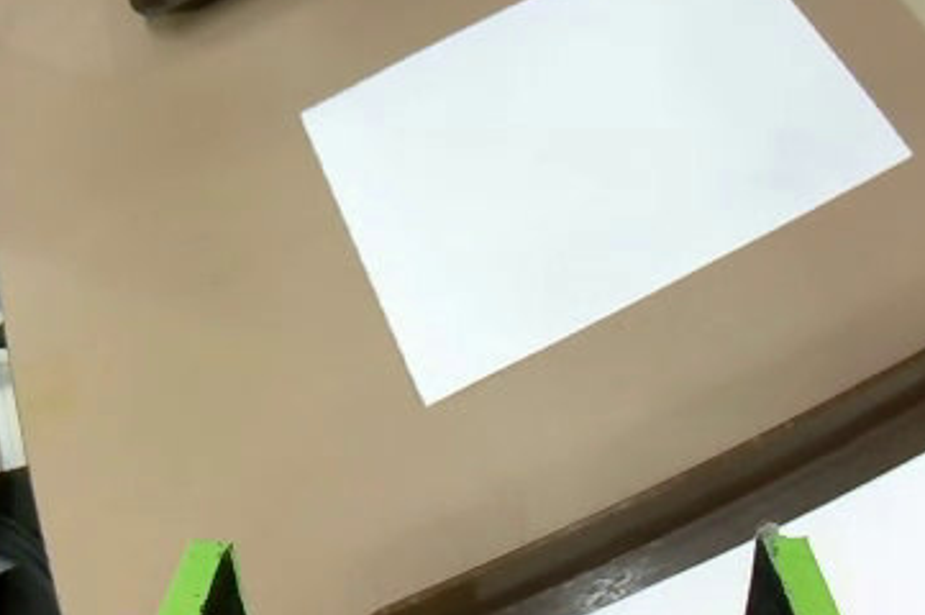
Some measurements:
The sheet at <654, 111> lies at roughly 50.9 cm from the camera.
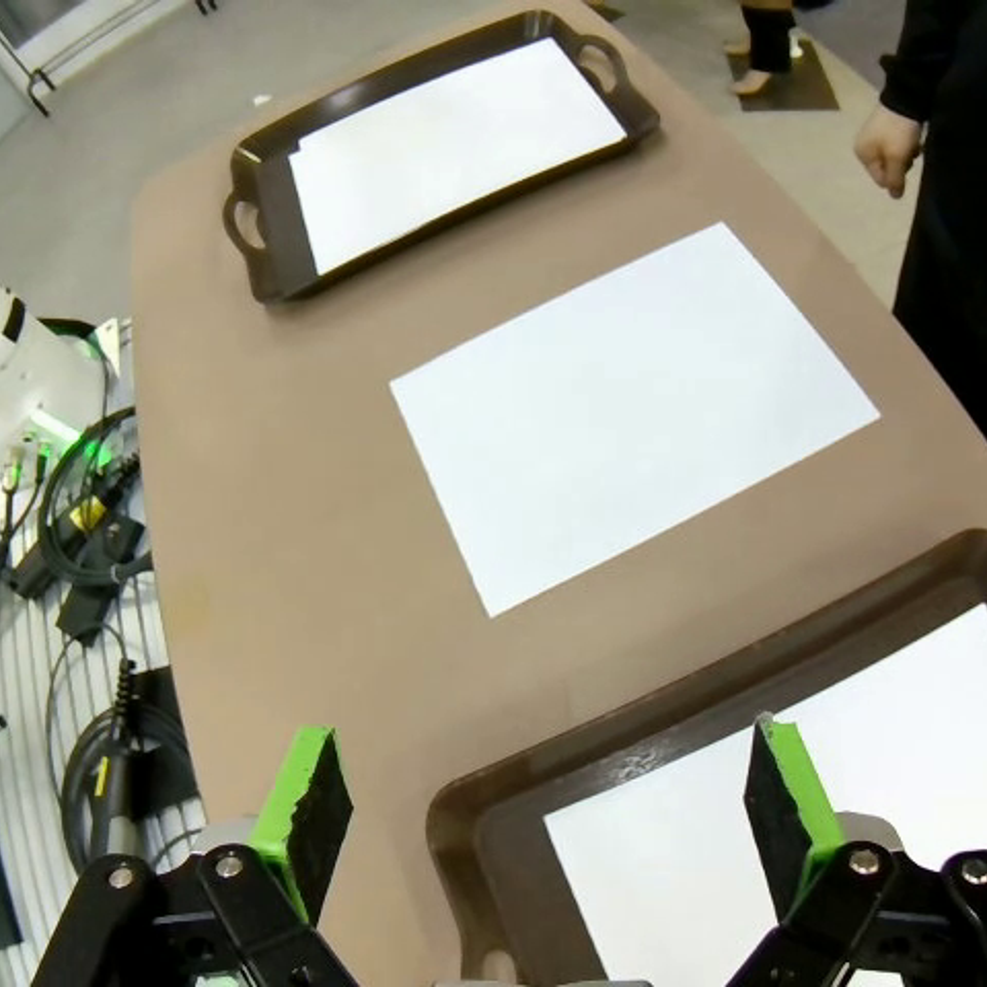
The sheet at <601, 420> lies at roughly 50.8 cm from the camera.
